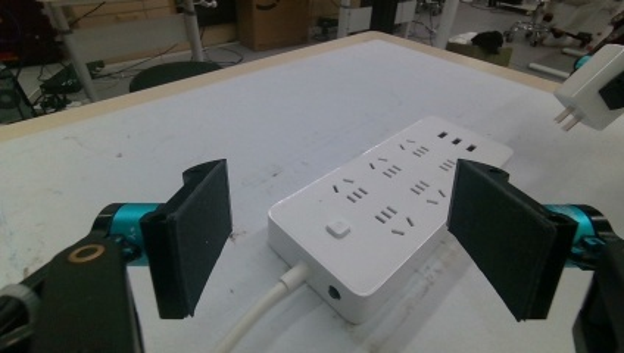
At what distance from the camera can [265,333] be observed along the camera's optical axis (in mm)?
177

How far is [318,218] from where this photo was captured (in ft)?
0.675

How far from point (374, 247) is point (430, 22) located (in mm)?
3350

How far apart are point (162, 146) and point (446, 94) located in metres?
0.365

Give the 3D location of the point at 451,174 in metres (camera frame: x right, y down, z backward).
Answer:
(0.109, -0.002, -0.250)

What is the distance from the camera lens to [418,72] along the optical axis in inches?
19.67

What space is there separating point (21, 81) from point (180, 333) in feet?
8.047

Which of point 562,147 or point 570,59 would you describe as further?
point 570,59

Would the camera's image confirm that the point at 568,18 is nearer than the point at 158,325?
No

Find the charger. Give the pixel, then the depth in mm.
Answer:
[592,84], 243 mm

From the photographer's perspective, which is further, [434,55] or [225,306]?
[434,55]

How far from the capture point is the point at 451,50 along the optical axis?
2.163m

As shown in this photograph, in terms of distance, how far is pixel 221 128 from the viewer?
34.2 centimetres

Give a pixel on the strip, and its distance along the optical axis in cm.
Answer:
[390, 214], 21.2 cm

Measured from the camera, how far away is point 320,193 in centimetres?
22.5

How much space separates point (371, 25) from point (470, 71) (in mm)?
1060

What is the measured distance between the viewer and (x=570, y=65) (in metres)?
2.582

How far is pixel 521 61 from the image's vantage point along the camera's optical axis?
2.617 m

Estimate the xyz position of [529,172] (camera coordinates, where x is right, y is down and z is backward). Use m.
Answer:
(0.209, -0.004, -0.306)
